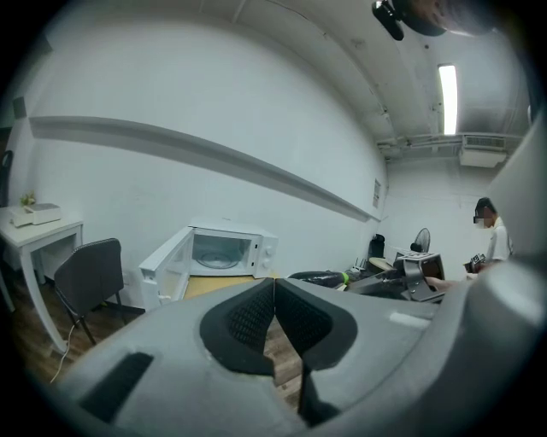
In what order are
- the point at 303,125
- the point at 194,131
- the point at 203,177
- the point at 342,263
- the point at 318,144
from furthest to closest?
the point at 342,263, the point at 318,144, the point at 303,125, the point at 203,177, the point at 194,131

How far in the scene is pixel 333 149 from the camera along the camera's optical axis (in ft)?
4.396

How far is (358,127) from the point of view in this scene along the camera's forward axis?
166.5 cm

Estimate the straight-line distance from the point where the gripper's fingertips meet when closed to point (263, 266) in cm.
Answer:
61.2

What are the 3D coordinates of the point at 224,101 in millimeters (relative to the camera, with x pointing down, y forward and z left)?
(-815, 704, 350)

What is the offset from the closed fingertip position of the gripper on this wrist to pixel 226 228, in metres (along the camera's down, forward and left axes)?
(0.008, 0.526, 0.247)

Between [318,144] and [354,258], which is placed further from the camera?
[354,258]

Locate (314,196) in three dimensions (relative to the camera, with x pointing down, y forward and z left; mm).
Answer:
(-234, 1483, -489)

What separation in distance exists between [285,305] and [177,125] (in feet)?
3.339

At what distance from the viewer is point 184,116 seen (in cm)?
59.9

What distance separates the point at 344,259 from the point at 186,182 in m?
2.469

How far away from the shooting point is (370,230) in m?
2.519

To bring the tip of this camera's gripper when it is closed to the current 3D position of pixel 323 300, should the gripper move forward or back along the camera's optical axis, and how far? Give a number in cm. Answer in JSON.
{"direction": "back", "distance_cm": 4.3}

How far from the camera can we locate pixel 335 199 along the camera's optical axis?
65.05 inches

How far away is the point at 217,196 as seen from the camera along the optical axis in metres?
0.944

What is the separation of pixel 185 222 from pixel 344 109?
7.851 feet

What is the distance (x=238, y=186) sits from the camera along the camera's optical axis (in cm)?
102.1

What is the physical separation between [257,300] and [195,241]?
0.811 m

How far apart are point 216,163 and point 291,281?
3.398 feet

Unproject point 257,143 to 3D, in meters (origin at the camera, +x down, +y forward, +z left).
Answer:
(-0.542, 0.883, 0.119)

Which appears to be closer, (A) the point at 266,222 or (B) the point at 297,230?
(A) the point at 266,222

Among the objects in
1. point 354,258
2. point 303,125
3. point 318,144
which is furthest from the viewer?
point 354,258

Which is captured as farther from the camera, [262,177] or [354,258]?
[354,258]

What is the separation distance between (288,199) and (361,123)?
2.109 metres

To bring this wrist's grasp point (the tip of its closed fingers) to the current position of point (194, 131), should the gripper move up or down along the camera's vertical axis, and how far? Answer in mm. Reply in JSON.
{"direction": "up", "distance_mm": 591}

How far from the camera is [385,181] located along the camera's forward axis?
2.587 meters

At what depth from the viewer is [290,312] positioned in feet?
0.271
